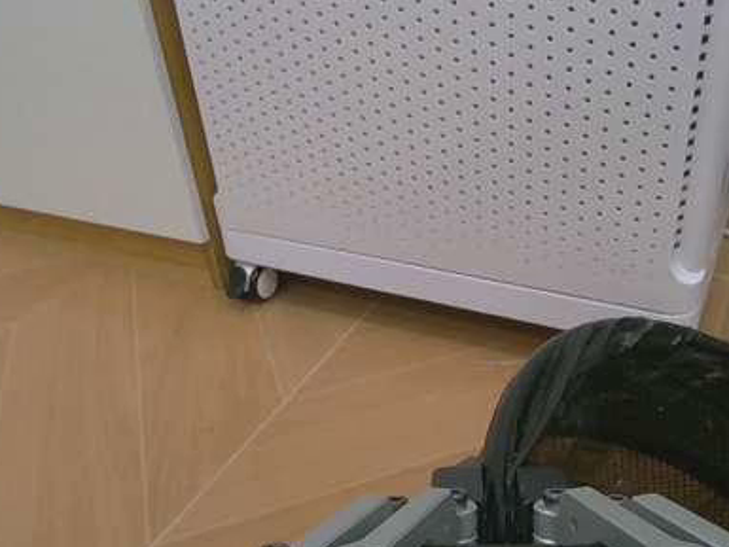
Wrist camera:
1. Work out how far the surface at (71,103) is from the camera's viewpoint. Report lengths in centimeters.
about 91.8 centimeters
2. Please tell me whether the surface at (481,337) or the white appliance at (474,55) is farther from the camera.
the surface at (481,337)
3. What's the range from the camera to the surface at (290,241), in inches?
about 34.2 inches
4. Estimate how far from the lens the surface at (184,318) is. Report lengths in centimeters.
about 93.4 centimeters
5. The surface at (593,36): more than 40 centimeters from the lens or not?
yes
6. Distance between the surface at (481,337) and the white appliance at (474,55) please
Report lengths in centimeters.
about 32.5 centimeters
